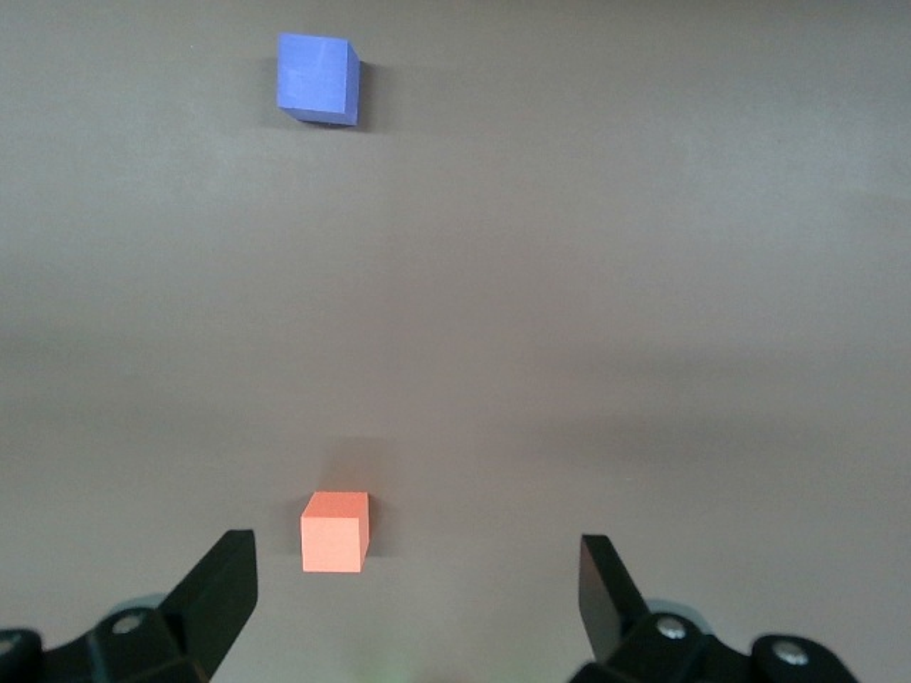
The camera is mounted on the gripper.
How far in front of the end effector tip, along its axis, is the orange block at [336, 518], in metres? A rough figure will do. Moving straight along its axis, the tool tip reaches the level of the orange block at [336, 518] after 0.38 m.
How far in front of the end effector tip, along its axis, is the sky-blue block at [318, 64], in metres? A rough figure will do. Moving straight along its axis, the tool tip reaches the level of the sky-blue block at [318, 64] after 0.34 m.
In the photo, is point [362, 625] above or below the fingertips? In the photo, point [362, 625] is below the fingertips.
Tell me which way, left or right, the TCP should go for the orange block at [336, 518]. The orange block at [336, 518] lies to the gripper's left.
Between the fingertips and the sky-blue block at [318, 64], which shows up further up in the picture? In the picture, the sky-blue block at [318, 64] appears further up.
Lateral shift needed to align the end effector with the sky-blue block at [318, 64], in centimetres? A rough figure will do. Compared with the fingertips, the sky-blue block at [318, 64] sits off to the side by 11 cm to the left.
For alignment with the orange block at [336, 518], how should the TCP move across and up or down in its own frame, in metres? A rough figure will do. Aligning the claw with the orange block at [336, 518] in the gripper frame takes 0.11 m to the left and 0.16 m down.
